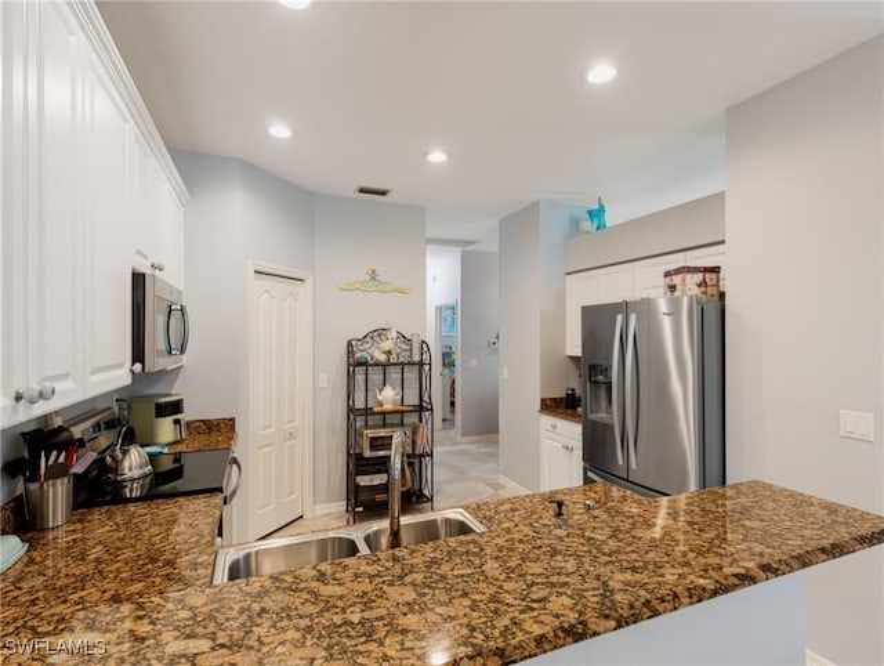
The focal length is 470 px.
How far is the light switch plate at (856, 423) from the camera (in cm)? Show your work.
Endpoints: (839, 425), (874, 425)
Physical size ~ 14.6 cm
Size in pixels = 874 - 839 = 35 px
Distance = focal length * physical size / size in pixels = 470 * 14.6 / 35 = 196.1 cm
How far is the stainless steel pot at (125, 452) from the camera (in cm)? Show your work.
Endpoints: (121, 425), (136, 479)
Physical size ~ 23.8 cm
Size in pixels = sqrt((136 - 121)**2 + (479 - 425)**2) = 56 px
Distance = focal length * physical size / size in pixels = 470 * 23.8 / 56 = 199.8 cm
